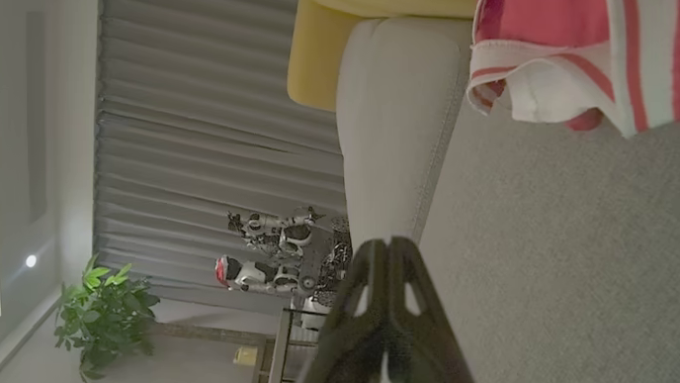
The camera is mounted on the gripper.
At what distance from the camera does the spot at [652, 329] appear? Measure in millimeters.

About 162 millimeters.

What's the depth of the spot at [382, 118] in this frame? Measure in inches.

About 36.8 inches.

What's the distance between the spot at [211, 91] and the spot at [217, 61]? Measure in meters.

About 0.232 meters.

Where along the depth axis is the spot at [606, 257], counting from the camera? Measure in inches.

About 7.5 inches.

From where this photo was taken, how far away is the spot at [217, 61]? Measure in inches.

About 149.6 inches.

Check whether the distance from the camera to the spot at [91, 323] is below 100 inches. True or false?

False.

